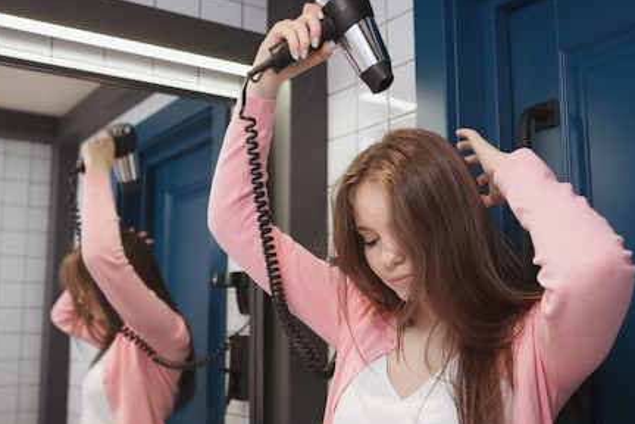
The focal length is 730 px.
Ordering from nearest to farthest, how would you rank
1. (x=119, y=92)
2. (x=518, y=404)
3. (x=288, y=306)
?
(x=518, y=404) → (x=288, y=306) → (x=119, y=92)

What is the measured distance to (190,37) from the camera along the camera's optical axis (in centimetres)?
177

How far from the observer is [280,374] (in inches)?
69.0

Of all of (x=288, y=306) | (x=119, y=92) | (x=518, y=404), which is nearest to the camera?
(x=518, y=404)

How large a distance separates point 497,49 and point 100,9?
0.88 metres

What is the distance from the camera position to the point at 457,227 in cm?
112

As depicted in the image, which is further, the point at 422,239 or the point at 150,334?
the point at 150,334

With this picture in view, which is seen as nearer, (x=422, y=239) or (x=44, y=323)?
(x=422, y=239)

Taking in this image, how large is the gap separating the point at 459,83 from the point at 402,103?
0.18 metres

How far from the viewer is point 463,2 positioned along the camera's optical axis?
5.19 feet

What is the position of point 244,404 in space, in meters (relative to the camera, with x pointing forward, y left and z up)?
(1.77, 0.18, -0.46)

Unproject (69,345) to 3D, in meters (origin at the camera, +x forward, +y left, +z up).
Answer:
(1.58, 0.53, -0.29)

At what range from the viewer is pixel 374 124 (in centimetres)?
175

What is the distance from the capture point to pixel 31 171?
1.57 metres

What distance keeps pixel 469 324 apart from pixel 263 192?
0.47m

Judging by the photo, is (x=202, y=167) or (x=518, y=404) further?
(x=202, y=167)

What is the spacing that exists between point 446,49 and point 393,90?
0.66 feet

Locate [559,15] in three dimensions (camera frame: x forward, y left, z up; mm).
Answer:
(1479, -485, 393)

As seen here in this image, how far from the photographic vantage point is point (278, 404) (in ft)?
5.73

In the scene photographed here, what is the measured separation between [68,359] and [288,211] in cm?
60

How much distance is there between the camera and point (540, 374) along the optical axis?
1.05 meters

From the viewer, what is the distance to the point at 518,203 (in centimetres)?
107

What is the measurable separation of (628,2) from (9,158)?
126 cm
